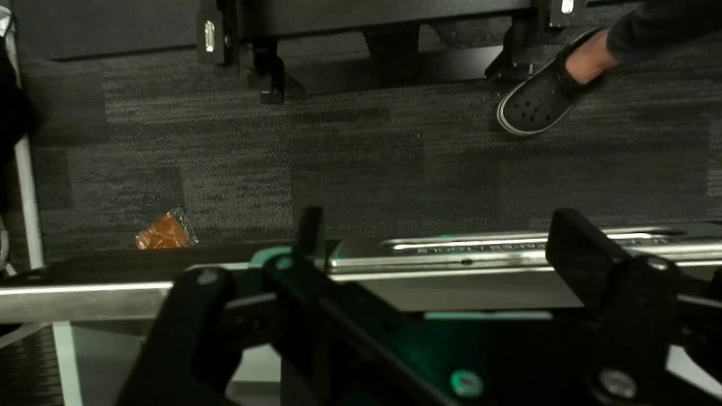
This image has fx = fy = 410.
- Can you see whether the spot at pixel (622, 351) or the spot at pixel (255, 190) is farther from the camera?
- the spot at pixel (255, 190)
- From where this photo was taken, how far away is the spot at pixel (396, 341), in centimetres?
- 7.8 cm
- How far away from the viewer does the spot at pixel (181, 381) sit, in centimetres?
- 7.5 cm
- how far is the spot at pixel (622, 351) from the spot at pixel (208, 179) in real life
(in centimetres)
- 125.1 cm
